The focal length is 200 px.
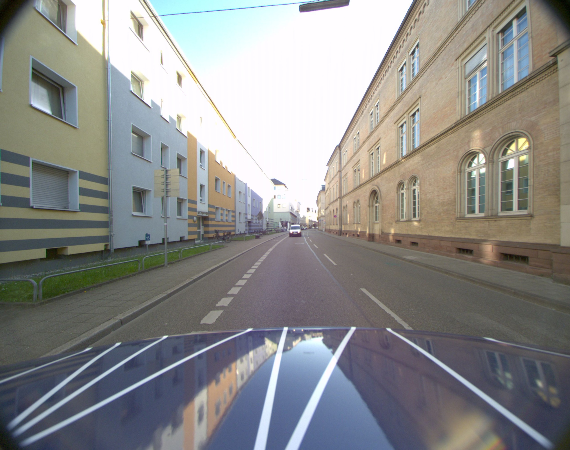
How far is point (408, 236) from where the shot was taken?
12582 mm

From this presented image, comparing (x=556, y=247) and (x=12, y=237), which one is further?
(x=556, y=247)

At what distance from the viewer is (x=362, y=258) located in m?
10.5

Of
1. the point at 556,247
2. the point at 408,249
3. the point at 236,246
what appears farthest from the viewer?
the point at 236,246

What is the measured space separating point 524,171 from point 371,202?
12.7 metres

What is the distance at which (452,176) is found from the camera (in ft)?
29.7

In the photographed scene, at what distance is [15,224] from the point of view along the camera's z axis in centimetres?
516

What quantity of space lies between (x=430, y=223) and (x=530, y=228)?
4.55 metres

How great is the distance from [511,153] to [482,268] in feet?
13.4

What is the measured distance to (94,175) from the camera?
727cm

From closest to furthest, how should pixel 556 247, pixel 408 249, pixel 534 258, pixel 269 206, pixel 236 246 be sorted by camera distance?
pixel 556 247 < pixel 534 258 < pixel 408 249 < pixel 236 246 < pixel 269 206

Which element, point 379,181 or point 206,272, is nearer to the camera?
point 206,272

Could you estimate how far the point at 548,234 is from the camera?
5.59 m

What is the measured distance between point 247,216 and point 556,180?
26.7 metres

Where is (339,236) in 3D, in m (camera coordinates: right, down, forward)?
(7.74, 1.36, 29.15)

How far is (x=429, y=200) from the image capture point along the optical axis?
1063 centimetres

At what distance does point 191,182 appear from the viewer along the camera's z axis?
1399 centimetres

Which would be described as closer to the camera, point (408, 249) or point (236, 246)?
point (408, 249)

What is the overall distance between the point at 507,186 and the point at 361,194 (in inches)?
573

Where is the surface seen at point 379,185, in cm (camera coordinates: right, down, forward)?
(792, -356, 1699)

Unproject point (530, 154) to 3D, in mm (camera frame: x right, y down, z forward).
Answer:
(7305, -2161, 5980)

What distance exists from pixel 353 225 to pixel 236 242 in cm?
1457

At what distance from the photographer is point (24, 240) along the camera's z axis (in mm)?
5307
